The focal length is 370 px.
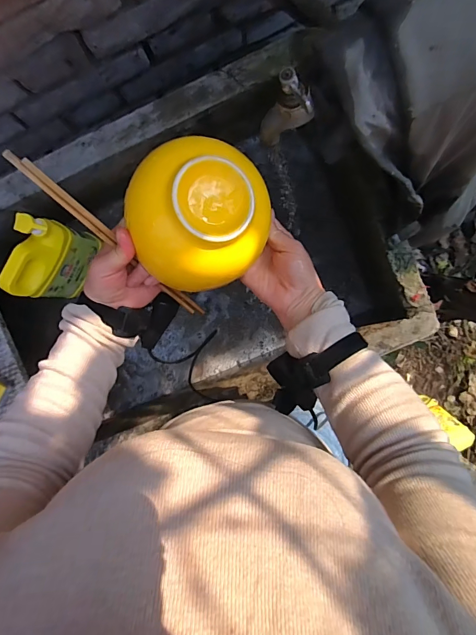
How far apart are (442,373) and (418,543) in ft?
3.975

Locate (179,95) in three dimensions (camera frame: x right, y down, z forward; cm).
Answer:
(-9.3, -35.1, 60.3)

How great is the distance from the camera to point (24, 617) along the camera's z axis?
16.9 centimetres

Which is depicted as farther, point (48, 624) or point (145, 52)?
point (145, 52)

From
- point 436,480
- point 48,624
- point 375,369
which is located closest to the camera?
point 48,624

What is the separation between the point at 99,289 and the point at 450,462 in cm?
36.8

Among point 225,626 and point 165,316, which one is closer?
point 225,626

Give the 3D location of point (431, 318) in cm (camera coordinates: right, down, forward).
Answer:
(31.8, 0.2, 60.6)

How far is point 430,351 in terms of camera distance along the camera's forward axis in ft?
4.261

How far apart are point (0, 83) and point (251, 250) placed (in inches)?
20.10

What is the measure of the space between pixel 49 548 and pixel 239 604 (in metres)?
0.103

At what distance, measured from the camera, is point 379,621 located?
17.2cm

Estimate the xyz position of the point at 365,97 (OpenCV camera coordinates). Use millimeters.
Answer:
(109, -188, 324)

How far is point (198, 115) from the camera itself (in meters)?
0.615

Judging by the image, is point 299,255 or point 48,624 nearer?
point 48,624

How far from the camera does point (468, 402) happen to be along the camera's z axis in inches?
49.89

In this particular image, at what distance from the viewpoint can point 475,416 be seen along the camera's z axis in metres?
1.260

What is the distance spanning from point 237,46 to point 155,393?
28.28 inches

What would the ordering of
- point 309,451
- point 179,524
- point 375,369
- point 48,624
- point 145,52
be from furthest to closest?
point 145,52, point 375,369, point 309,451, point 179,524, point 48,624

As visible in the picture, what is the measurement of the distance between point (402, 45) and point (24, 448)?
47.3 cm

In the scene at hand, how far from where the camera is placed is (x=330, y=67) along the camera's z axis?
0.329 meters

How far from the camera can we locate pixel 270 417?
40.0 centimetres

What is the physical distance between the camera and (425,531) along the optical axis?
24.0 cm
